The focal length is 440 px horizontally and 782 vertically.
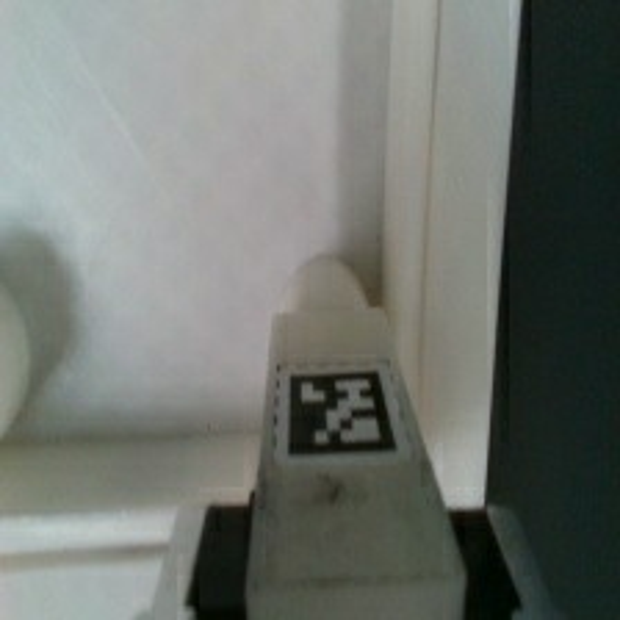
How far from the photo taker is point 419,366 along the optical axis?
0.127m

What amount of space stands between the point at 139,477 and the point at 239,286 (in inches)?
1.82

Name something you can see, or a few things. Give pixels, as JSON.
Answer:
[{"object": "leg", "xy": [339, 416]}]

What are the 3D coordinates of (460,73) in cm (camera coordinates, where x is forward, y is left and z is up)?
(11.3, -3.8, 3.4)

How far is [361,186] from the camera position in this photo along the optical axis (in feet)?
0.468

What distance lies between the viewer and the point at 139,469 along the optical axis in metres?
0.142

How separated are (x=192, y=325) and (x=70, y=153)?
47 millimetres

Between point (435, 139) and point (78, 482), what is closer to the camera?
point (435, 139)

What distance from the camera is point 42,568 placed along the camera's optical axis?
0.130 meters

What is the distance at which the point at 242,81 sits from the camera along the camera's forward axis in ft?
0.443

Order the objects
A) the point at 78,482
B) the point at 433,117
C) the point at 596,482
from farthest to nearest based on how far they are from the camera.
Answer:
the point at 596,482
the point at 78,482
the point at 433,117

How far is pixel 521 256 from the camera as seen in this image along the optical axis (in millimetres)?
151

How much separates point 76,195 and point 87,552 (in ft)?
0.201

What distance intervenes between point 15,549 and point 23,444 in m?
0.026

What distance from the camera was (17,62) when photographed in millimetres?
130

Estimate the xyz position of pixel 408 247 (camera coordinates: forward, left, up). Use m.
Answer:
(0.121, -0.026, 0.009)

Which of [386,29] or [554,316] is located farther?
[554,316]

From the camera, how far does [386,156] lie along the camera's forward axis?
0.460 feet
